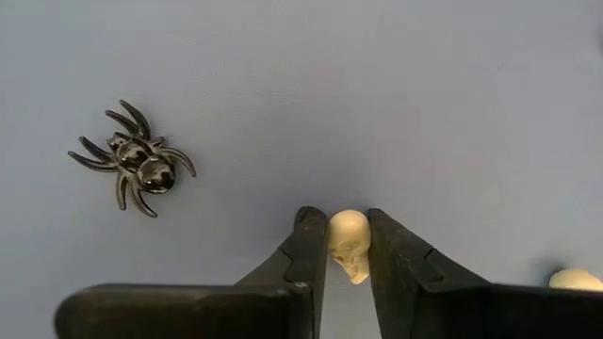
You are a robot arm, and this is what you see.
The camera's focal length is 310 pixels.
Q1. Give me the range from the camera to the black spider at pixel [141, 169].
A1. Roughly 9.1 centimetres.

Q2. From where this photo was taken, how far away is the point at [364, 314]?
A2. Roughly 11.7 centimetres.

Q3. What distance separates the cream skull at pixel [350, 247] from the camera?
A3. Roughly 9.8 centimetres.

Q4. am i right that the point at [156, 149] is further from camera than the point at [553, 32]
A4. No.

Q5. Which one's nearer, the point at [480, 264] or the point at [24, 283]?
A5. The point at [24, 283].

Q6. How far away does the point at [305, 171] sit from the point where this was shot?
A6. Roughly 10.5 centimetres.

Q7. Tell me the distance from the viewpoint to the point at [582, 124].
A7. Roughly 12.4 centimetres.

